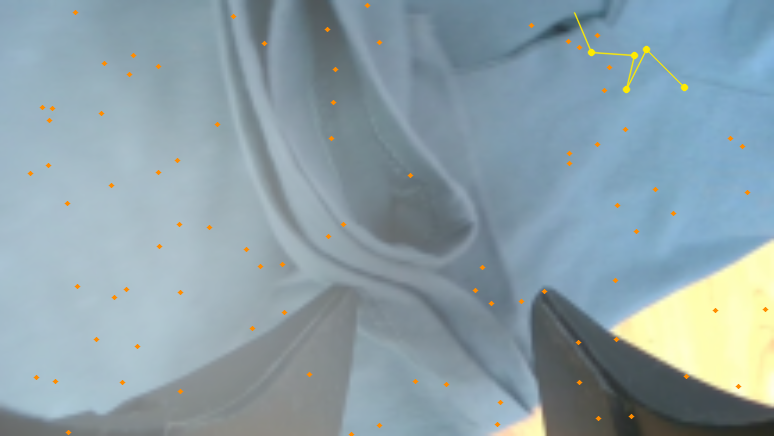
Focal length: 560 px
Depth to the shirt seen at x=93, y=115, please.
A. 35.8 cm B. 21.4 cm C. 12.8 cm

C.

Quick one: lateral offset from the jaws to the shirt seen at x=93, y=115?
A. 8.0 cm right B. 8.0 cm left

B.

